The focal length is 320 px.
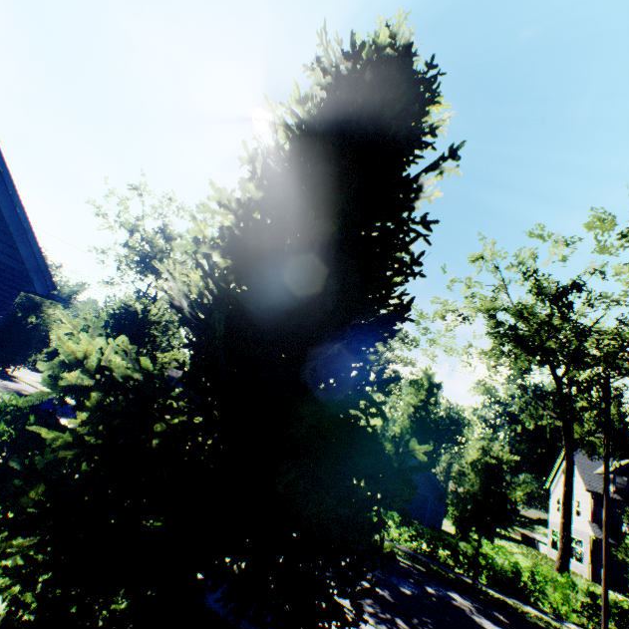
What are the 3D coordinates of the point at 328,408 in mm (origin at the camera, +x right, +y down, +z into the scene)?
(148, 985, 3350)

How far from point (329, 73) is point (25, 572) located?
10377 mm

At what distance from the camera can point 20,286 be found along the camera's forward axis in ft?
22.8

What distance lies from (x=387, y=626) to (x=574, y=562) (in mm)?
32642

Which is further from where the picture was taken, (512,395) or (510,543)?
(512,395)

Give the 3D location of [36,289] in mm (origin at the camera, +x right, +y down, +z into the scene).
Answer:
(-5906, -530, 6810)

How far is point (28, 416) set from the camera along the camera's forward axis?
10.5 meters

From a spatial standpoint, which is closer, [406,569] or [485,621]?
[485,621]

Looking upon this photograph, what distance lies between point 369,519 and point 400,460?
88 centimetres

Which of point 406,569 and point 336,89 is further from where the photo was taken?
point 406,569

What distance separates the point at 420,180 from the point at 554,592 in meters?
22.4

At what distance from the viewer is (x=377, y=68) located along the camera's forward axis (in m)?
7.24

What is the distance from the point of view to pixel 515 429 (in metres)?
69.5

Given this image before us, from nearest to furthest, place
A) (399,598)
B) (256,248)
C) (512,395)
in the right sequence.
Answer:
(256,248) → (399,598) → (512,395)

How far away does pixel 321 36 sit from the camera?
301 inches

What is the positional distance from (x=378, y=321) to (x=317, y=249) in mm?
2484

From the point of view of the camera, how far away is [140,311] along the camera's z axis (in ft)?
44.6

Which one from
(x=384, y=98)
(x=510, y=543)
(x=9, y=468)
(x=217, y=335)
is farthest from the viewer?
(x=510, y=543)

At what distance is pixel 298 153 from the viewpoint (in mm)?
7003

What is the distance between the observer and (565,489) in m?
20.7

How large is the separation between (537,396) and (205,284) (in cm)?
8277

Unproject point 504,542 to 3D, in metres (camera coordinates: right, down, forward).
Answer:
(22.00, 26.36, 36.61)

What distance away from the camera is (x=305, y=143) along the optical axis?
6924mm
